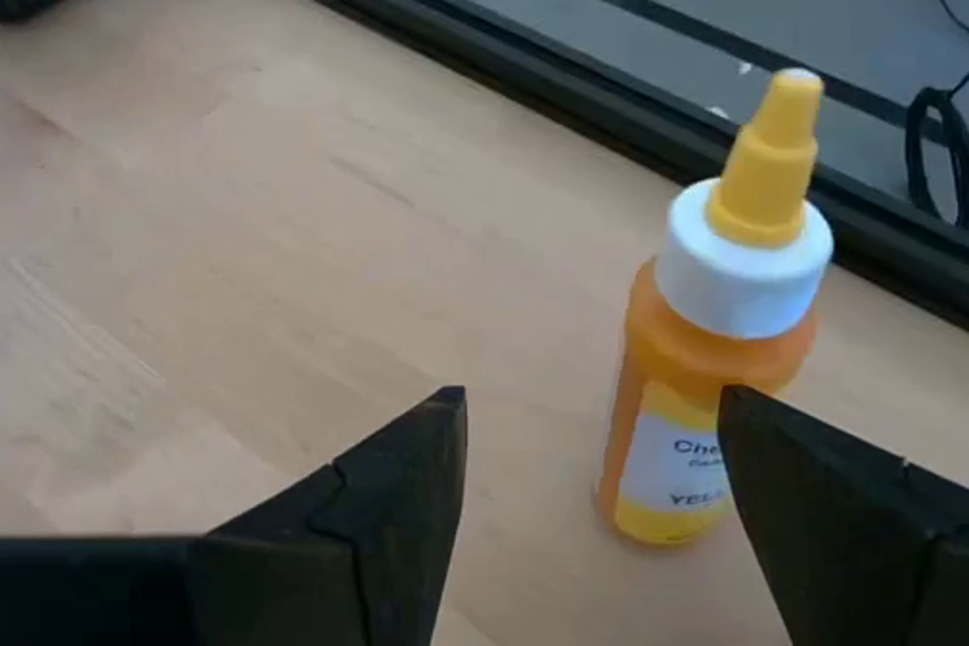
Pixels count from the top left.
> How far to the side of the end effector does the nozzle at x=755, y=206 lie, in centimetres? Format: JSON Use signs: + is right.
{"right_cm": 2.4}
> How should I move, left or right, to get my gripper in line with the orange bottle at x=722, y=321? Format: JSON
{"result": "right"}
